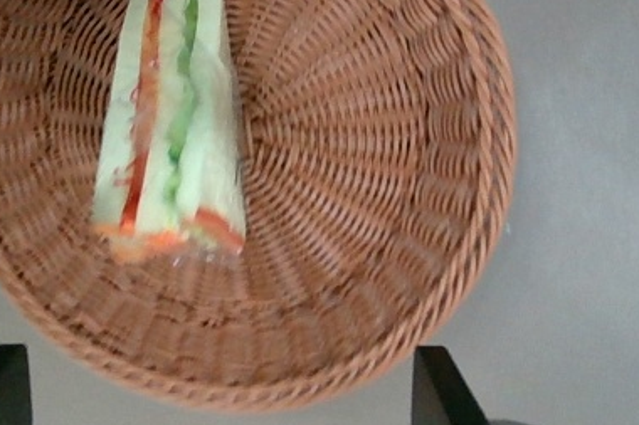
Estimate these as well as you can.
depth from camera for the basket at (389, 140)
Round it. Around 14 in
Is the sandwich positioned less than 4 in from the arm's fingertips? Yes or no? No
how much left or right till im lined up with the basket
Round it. Right: 3 in
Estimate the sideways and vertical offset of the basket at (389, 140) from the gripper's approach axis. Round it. Right: 3 in, up: 1 in
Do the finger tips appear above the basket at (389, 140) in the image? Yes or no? No
